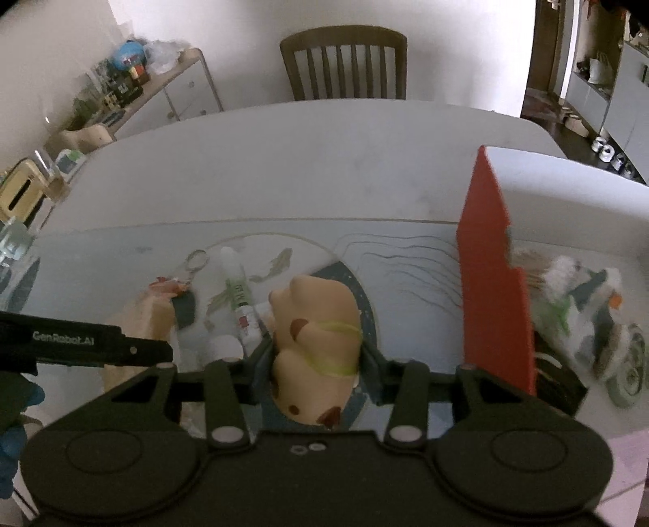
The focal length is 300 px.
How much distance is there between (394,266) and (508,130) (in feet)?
1.109

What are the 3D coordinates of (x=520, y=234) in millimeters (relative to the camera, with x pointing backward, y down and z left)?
(-253, -43, -202)

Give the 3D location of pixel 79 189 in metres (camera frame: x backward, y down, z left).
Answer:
(-0.504, -0.202, 0.546)

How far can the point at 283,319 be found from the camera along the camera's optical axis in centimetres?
13.3

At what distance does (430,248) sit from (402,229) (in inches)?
1.41

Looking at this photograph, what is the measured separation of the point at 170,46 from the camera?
804mm

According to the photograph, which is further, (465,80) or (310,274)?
(465,80)

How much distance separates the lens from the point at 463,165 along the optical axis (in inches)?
13.27

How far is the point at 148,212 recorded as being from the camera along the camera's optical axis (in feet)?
1.265

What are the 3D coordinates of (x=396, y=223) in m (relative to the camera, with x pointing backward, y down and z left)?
(-0.301, -0.055, -0.079)

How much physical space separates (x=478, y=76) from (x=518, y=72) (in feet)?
0.569

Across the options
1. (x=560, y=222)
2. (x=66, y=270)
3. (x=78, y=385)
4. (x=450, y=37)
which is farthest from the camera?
(x=450, y=37)

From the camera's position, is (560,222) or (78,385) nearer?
(560,222)

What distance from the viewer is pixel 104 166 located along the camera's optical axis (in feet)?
1.723

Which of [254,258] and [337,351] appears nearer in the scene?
[337,351]

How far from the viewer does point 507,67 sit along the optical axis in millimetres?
756

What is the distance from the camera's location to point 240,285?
269mm

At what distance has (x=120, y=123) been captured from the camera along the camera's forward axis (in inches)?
24.40

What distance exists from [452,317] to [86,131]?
0.924 m

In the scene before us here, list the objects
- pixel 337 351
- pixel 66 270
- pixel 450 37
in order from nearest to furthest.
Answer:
1. pixel 337 351
2. pixel 66 270
3. pixel 450 37

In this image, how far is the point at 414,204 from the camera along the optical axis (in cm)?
31.2

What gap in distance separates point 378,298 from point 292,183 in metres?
0.187

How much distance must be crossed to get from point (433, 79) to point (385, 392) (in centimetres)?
119.5
